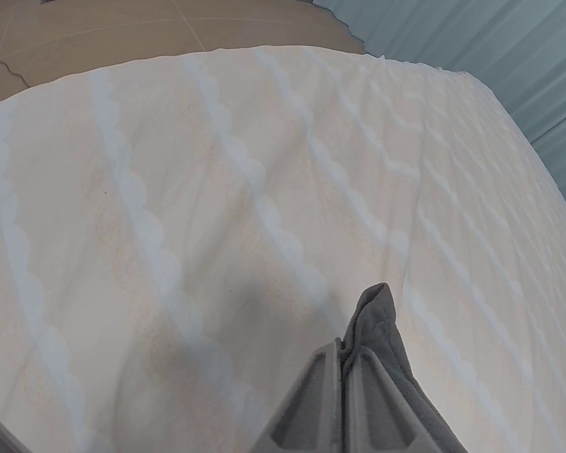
### Looking at this photo, is the spot at (549, 184) or the spot at (522, 376) farther from where the picture was taken?
The spot at (549, 184)

### Identify whichever of the spot at (450, 87) and the spot at (235, 325) lies farther from the camera.
The spot at (450, 87)

### Depth of the spot at (552, 194) from the viewer? Answer in inches.
19 inches

